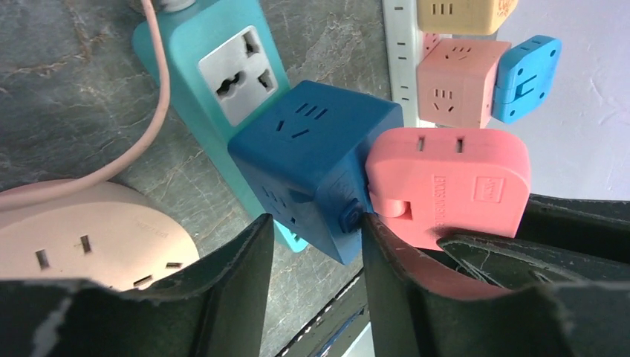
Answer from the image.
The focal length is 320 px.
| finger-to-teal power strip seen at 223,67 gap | 7.8 cm |
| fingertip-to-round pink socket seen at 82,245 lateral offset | left by 8.5 cm |
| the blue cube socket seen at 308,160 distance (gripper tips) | 3.6 cm |
